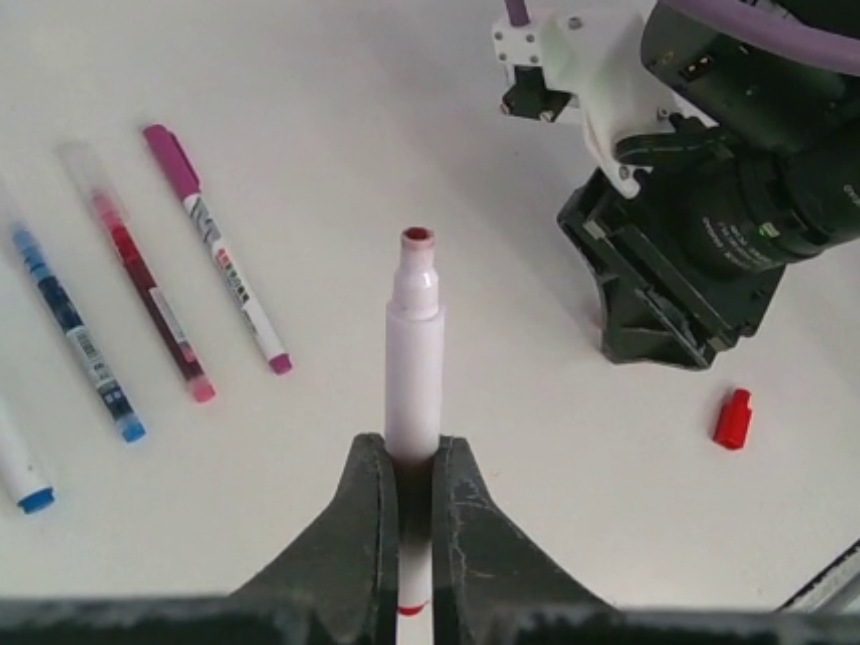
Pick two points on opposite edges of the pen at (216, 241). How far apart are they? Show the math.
Real size: about 14.2 cm
Edges: (154, 126), (287, 371)
Apparent size = sqrt((287 - 154)^2 + (371 - 126)^2) = 279 px
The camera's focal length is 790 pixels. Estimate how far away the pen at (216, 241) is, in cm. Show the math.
Depth = focal length * real size / apparent size = 790 * 14.2 / 279 = 40.2 cm
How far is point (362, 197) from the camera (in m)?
0.420
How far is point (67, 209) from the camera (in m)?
0.376
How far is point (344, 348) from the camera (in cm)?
39.4
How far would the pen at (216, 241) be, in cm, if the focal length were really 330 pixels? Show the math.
Depth = focal length * real size / apparent size = 330 * 14.2 / 279 = 16.8 cm
